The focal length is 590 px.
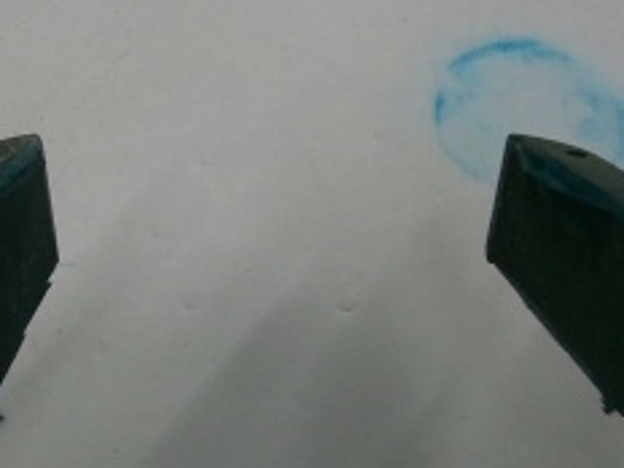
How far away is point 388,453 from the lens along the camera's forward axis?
0.119 m

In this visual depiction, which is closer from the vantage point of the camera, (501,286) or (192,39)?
(501,286)

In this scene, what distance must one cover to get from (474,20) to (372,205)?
0.068 metres

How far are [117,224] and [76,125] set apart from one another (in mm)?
39

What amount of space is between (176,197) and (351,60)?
6.4cm

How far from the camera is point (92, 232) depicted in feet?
0.483

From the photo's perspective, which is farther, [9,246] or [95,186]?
[95,186]

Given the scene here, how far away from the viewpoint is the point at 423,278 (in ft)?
0.445

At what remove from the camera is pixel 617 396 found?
0.082 metres

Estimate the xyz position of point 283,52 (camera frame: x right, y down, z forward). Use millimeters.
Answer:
(-9, -54, 171)

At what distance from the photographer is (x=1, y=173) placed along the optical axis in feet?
0.267

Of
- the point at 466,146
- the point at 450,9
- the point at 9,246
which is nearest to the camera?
the point at 9,246

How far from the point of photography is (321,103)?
0.527 feet

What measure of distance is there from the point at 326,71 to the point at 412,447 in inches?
3.97

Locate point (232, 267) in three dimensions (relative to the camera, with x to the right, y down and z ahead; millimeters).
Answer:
(-19, 8, 140)

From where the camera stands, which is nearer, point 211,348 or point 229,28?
point 211,348

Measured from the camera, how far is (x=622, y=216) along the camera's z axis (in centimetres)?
7.8

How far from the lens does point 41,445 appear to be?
0.405 ft

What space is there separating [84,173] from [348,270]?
0.078 m

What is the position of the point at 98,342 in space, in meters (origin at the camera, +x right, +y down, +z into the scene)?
(-0.050, 0.026, 0.133)

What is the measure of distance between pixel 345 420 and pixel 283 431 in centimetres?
1.3

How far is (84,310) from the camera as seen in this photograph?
13.7cm

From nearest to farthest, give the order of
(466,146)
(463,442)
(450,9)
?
(463,442)
(466,146)
(450,9)
